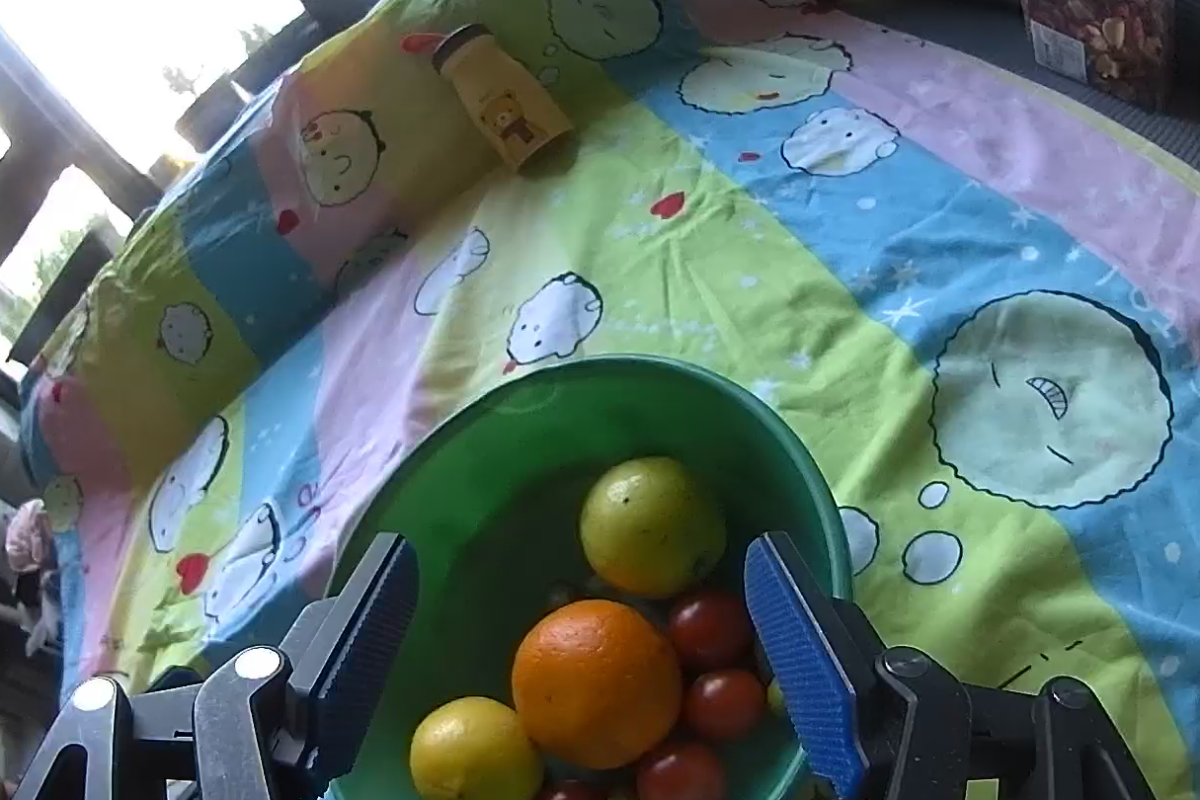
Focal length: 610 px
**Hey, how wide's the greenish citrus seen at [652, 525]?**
2.0 in.

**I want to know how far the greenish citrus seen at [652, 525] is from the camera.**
8.3 in.

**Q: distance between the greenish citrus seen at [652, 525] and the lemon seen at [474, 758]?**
4.2 in.

